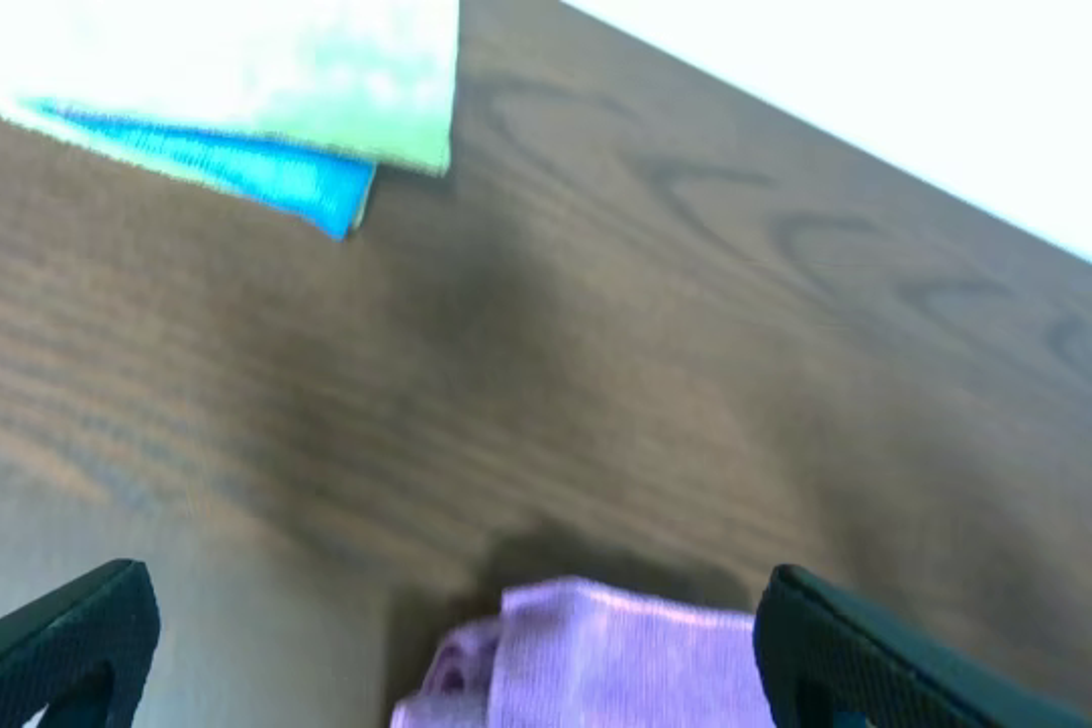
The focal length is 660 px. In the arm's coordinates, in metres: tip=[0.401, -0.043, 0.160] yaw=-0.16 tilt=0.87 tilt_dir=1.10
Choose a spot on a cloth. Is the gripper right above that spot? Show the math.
Cloth: pixel (595, 656)
Where the gripper would land: (290, 604)
Error right in the image ≈ 0.102 m
Error up in the image ≈ -0.017 m
Image right, in the arm's axes = (cos(yaw), sin(yaw)) = (cos(-0.16), sin(-0.16)) = (0.987, -0.159)
Image up, in the arm's axes = (-sin(yaw), cos(yaw)) = (0.159, 0.987)
Move = error right × image right + error up × image up = 0.102 × (0.987, -0.159) + (-0.017) × (0.159, 0.987) = (0.098, -0.033) m
New position = tip + move = (0.401, -0.043) + (0.098, -0.033) = (0.499, -0.076) m
Length of the move = √(0.098² + (-0.033)²) = 0.103 m
Lined up (within 0.02 m)? 0.103 ≥ 0.02, so no
